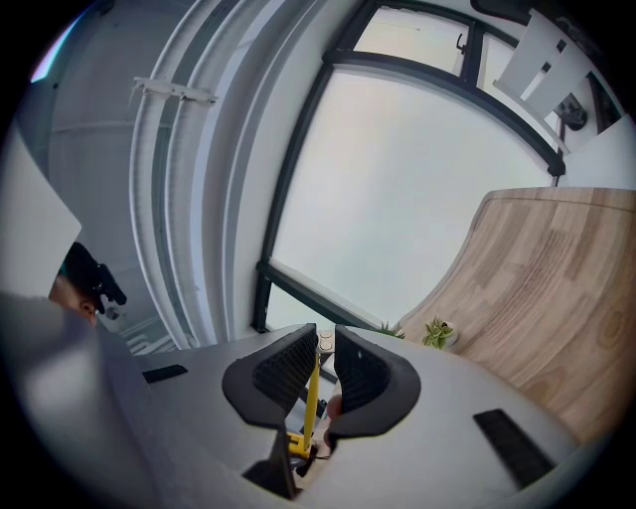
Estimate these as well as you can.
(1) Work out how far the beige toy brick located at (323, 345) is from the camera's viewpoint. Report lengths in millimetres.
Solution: About 105 millimetres
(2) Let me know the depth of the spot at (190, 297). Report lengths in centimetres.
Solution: About 88.8 centimetres
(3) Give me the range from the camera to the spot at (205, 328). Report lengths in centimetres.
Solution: About 113.6 centimetres
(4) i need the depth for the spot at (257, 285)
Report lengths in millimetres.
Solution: About 1356 millimetres
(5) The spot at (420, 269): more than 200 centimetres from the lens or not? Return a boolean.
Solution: False
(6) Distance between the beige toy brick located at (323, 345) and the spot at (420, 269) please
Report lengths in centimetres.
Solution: About 94.8 centimetres
